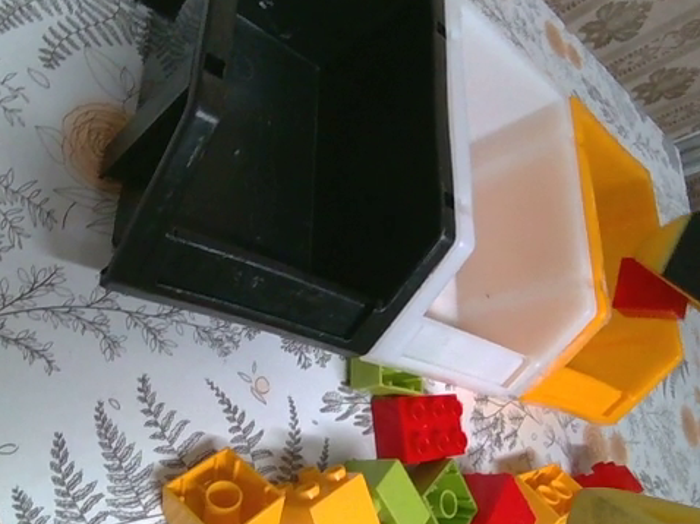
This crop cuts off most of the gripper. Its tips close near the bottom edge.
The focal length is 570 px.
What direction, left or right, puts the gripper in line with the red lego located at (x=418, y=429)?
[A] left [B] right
B
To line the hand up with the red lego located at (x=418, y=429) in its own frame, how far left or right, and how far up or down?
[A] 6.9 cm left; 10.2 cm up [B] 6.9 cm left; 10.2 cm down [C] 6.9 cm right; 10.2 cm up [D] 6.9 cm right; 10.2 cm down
D
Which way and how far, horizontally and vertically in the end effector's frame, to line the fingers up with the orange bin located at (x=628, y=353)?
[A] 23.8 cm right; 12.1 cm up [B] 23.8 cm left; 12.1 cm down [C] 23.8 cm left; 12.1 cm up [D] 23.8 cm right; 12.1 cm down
D
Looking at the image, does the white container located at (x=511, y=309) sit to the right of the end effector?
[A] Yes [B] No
A
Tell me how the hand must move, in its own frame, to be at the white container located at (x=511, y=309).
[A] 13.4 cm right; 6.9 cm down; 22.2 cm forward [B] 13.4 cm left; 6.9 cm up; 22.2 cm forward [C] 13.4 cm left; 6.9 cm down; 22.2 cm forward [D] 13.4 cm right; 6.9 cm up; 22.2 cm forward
A
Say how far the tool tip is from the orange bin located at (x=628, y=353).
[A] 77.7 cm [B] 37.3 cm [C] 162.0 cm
B
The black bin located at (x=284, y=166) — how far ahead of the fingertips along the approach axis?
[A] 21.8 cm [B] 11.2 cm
A
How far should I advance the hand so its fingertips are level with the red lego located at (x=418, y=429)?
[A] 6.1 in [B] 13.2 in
A
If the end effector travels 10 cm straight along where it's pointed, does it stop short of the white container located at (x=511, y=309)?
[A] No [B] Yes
B
